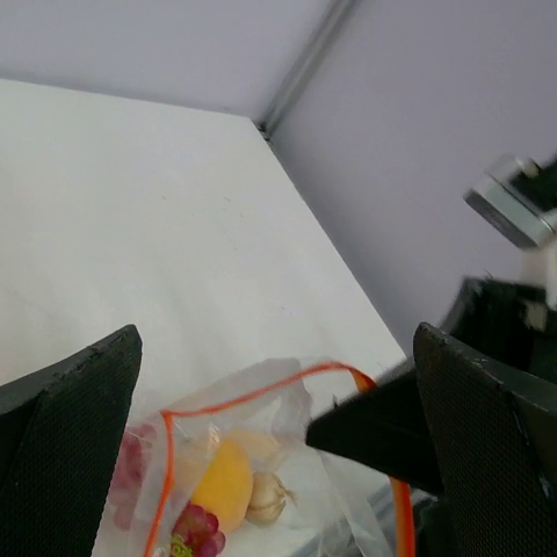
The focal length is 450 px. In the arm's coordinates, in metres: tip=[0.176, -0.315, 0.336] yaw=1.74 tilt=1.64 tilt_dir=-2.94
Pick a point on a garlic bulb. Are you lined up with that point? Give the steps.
Garlic bulb: at (268, 493)
Spot straight below the gripper: (65, 554)
Offset right in the picture ≈ 0.169 m
Offset up in the picture ≈ 0.069 m
Picture right, in the arm's axes = (cos(yaw), sin(yaw)) = (cos(1.74), sin(1.74)) = (-0.168, 0.986)
Picture up, in the arm's axes = (-sin(yaw), cos(yaw)) = (-0.986, -0.168)
Move = offset right * picture right + offset up * picture up = 0.169 * (-0.168, 0.986) + 0.069 * (-0.986, -0.168) = (-0.096, 0.155) m
Target = tip + move = (0.176, -0.315) + (-0.096, 0.155) = (0.080, -0.160) m
Distance to move = sqrt((-0.096)^2 + 0.155^2) = 0.182 m
Lined up (within 0.02 m)? 0.182 >= 0.02, so no
